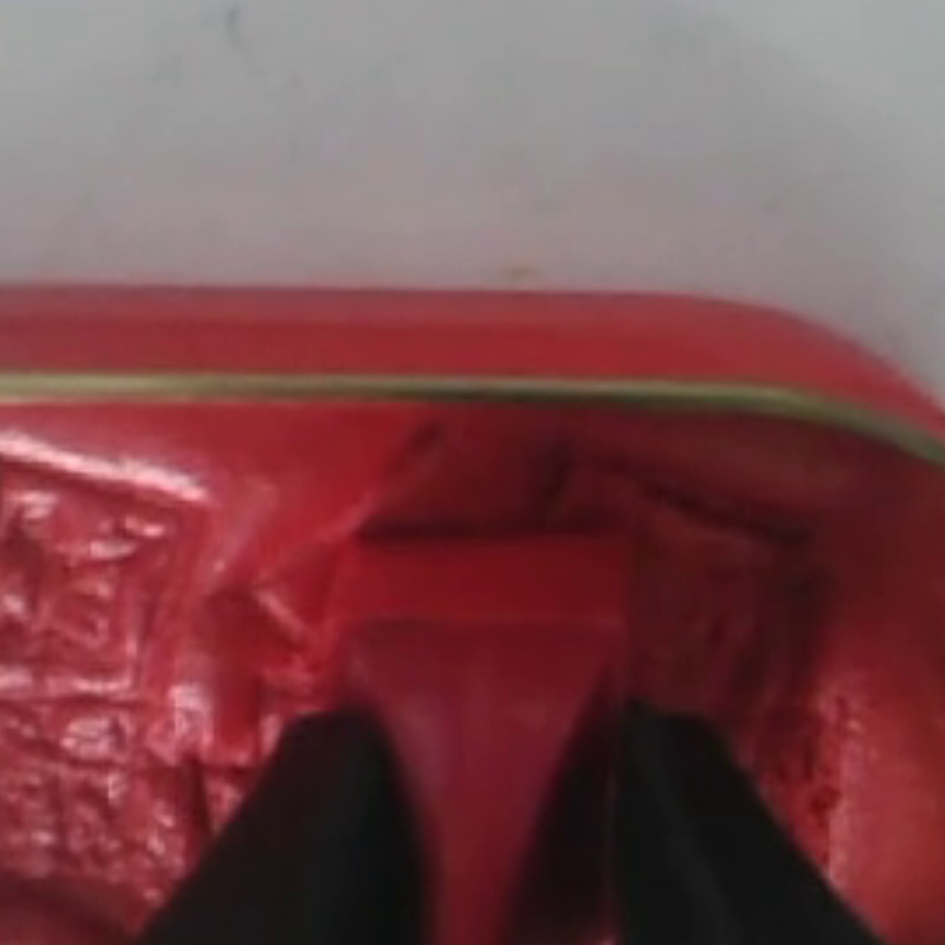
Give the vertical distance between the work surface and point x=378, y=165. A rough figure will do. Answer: 0.00 meters.
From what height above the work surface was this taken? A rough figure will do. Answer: 0.13 meters.
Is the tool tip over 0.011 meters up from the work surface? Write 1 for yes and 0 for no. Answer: 1.
